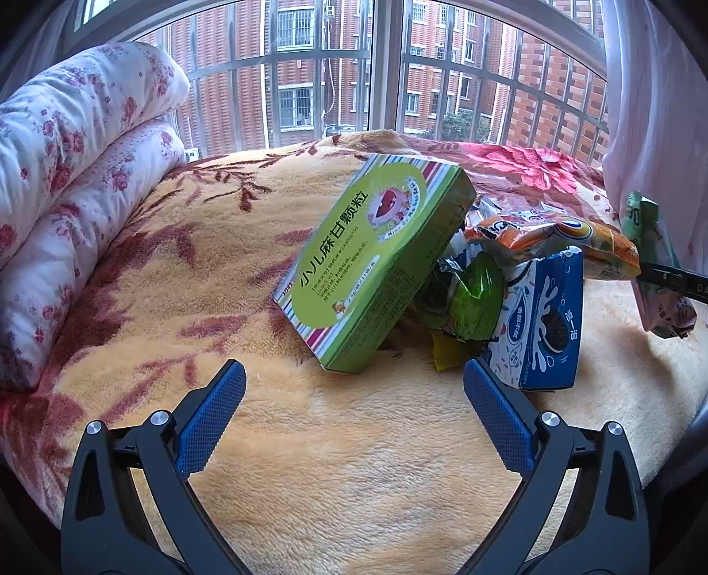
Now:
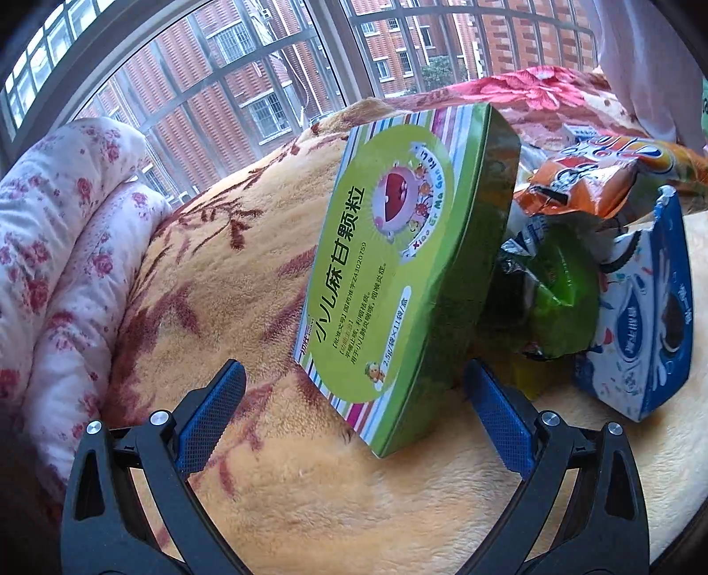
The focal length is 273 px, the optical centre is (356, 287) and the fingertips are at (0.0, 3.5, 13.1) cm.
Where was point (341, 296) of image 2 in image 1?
[329, 257]
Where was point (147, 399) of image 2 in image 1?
[123, 306]
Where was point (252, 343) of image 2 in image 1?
[239, 282]
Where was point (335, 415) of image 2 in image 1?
[292, 347]
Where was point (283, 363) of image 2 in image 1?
[260, 303]
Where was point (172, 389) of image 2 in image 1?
[152, 302]
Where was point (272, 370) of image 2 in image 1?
[250, 306]
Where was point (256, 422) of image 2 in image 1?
[226, 339]
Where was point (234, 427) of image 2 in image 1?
[204, 339]
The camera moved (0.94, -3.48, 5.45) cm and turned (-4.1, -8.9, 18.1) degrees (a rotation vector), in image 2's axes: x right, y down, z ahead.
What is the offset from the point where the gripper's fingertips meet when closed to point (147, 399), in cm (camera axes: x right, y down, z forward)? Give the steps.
In image 1: (123, 306)
Lens distortion: too large to triangulate
Depth by eye ≈ 18.5 cm
Right of the camera ≈ -19.8 cm
Down from the camera ≈ 10.6 cm
From the fingertips = (right, down, depth) − fingertips = (-19.8, 10.6, 18.5) − (0.0, 3.5, 13.1) = (-19.8, 7.1, 5.4) cm
Between the fingers? no
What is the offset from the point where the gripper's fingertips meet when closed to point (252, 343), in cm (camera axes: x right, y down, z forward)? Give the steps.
In image 1: (239, 282)
Lens distortion: small
With the camera's turn undone = (239, 282) rotated by (4.1, 8.9, -18.1) degrees = (287, 292)
Parallax in y = 292 − 343 = -51 px
Pixels from centre = 292 − 287 = 5 px
Depth = (focal length × move down − pixels from centre × move ahead) ÷ parallax = (273 × (-3.48) − 5 × 5.45) ÷ (-51) = (-950.04 − 27.25) ÷ (-51) = -977.29 ÷ (-51) = 19.2 cm
Right of the camera ≈ -7.8 cm
Down from the camera ≈ 4.2 cm
From the fingertips = (right, down, depth) − fingertips = (-7.8, 4.2, 19.2) − (0.0, 3.5, 13.1) = (-7.8, 0.7, 6.1) cm
Between the fingers? no
